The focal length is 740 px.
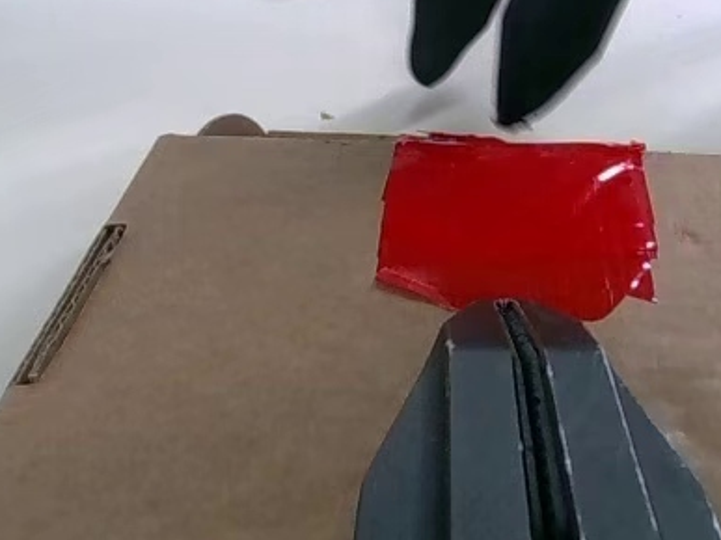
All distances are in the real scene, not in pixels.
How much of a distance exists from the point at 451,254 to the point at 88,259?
0.063 metres

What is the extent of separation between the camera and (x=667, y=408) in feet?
0.316

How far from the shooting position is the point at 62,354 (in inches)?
4.59

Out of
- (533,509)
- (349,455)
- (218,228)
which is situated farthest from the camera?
(218,228)

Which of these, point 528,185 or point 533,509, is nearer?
point 533,509

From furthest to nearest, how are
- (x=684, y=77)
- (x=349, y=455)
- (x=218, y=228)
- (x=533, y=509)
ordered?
(x=684, y=77) > (x=218, y=228) > (x=349, y=455) > (x=533, y=509)

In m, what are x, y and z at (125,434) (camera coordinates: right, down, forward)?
(-0.032, 0.023, 0.104)

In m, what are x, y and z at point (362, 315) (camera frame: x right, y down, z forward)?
(0.000, 0.007, 0.115)

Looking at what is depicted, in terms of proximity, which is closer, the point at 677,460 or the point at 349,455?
the point at 677,460

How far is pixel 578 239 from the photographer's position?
0.389 ft

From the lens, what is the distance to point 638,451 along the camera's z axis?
0.215ft

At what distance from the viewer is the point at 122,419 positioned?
0.348 feet

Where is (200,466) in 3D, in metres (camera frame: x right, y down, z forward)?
(-0.021, 0.026, 0.099)

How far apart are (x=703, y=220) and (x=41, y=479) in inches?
4.28

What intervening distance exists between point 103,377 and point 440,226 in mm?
57

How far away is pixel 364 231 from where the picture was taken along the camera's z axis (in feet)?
0.421

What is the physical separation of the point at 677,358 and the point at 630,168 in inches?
1.62

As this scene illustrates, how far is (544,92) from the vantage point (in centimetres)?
16.6

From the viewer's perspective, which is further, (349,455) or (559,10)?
(559,10)

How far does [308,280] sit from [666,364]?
0.188ft

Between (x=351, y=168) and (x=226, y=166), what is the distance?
2.5cm

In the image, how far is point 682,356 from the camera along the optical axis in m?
0.102

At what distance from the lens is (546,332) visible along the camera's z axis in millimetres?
91
